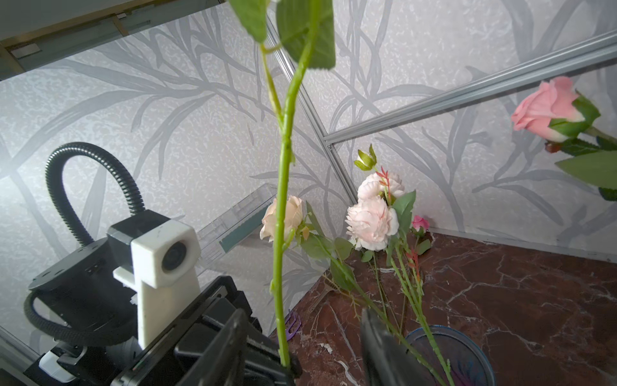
[request] Camera-to-pink rose at [371, 220] range?
[reply] 0.279 metres
[request] Determine whether the stem at [303, 65] is within 0.22 metres of the end-effector fingertips. Return a boolean.
[reply] true
[request] is the gripper right of the pink rose at [371, 220]
Return a boolean.
[reply] false
